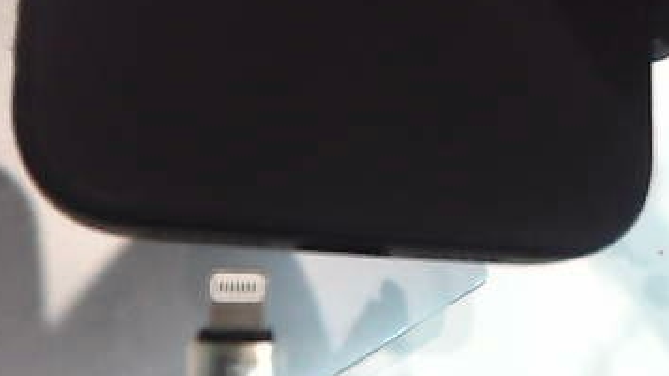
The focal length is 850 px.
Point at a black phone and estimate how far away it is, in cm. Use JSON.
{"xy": [327, 21], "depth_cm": 9.8}
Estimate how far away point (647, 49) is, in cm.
10.9
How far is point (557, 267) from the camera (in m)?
0.318
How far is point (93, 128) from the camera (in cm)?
9.2
